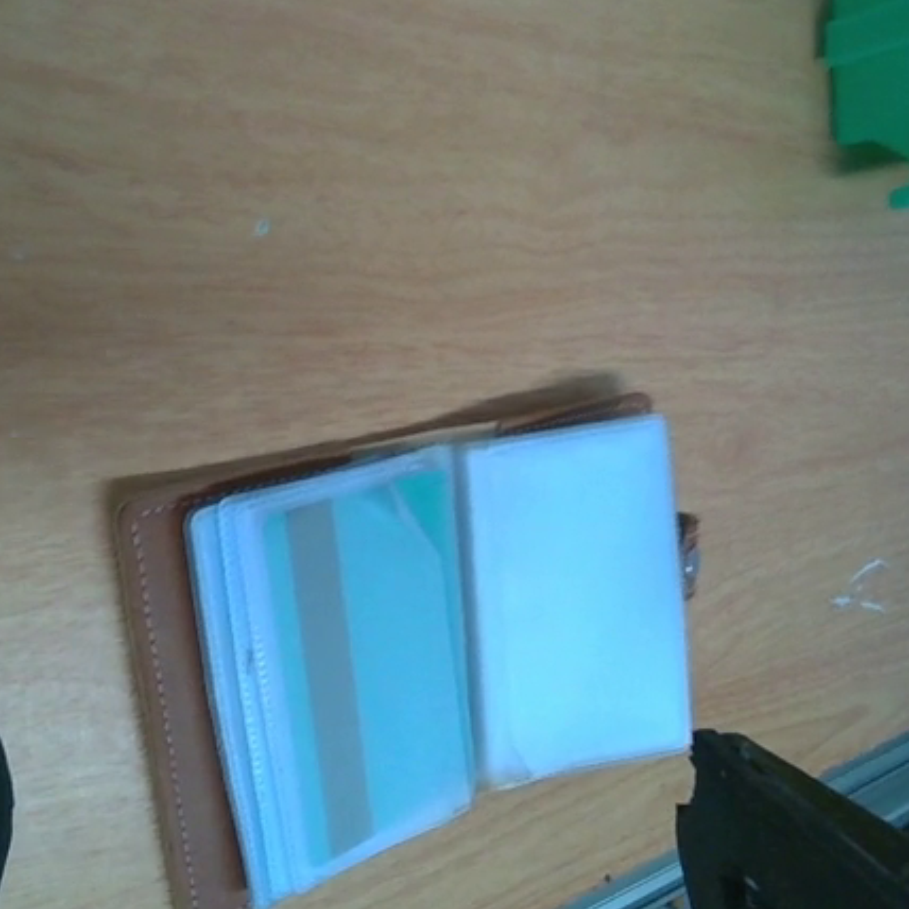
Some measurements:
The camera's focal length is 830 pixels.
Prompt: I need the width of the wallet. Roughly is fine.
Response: 0.10 m

